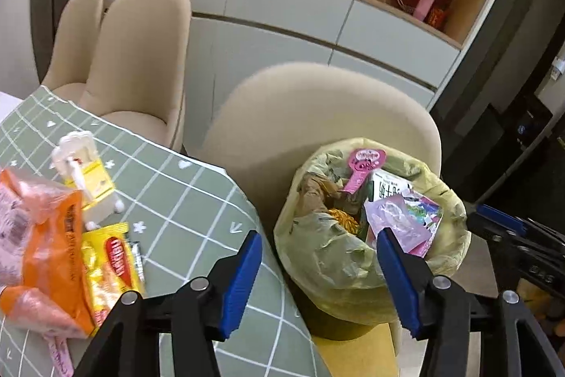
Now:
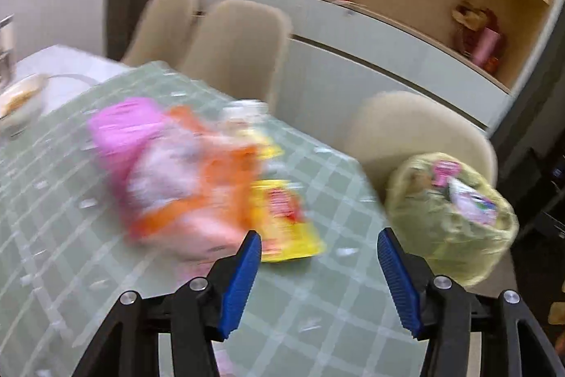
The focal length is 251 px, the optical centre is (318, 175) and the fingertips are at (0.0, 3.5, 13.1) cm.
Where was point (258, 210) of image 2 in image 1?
[89, 276]
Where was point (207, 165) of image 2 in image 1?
[33, 232]
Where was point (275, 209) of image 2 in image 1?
[113, 267]
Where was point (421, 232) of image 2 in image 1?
[316, 273]
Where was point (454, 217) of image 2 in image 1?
[359, 253]
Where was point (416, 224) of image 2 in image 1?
[308, 262]
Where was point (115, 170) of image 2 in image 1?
out of view
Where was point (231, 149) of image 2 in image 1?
[55, 206]
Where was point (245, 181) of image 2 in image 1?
[72, 243]
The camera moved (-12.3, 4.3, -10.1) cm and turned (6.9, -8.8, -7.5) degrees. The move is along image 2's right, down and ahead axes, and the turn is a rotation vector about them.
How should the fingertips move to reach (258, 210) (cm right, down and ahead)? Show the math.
Match in image 1: (89, 276)
Lens distortion: too large to triangulate
Depth by eye ≈ 26.6 cm
Right of the camera ≈ -6.5 cm
Down from the camera ≈ 3.9 cm
From the fingertips = (right, down, depth) − fingertips = (-6.5, 3.9, 26.6) − (0.0, 3.5, 13.1) = (-6.5, 0.4, 13.5) cm
Between the fingers? no
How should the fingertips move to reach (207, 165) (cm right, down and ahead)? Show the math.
Match in image 1: (33, 232)
Lens distortion: too large to triangulate
Depth by eye ≈ 23.0 cm
Right of the camera ≈ -10.9 cm
Down from the camera ≈ -1.0 cm
From the fingertips = (right, down, depth) − fingertips = (-10.9, -1.0, 23.0) − (0.0, 3.5, 13.1) = (-10.9, -4.5, 9.9) cm
Between the fingers? no
